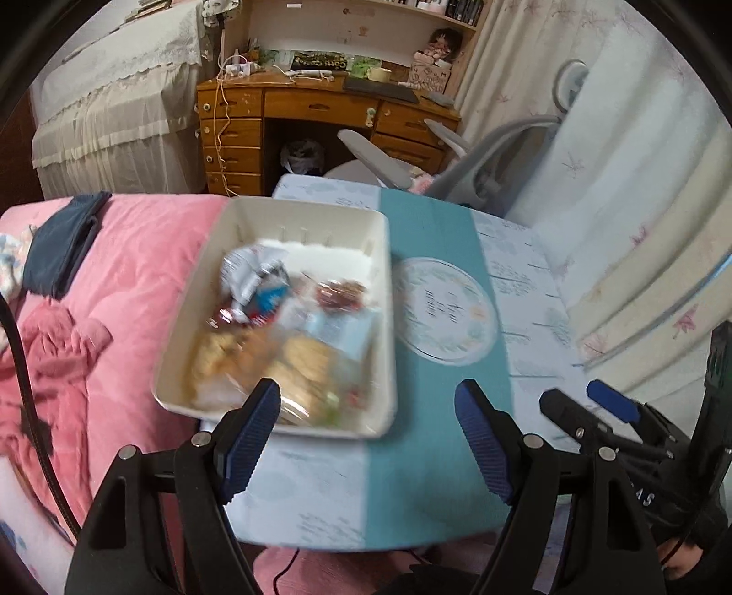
Input: I'd like the distance from the camera to the spot at pixel 441,526.
Output: 26.5 cm
Input: How far from the camera would you say the spot at pixel 516,190 is?
Output: 63.5 cm
Input: In this photo, does the spot at pixel 229,232 lie less than 84 cm from the point the shot was taken from? Yes or no?
Output: yes
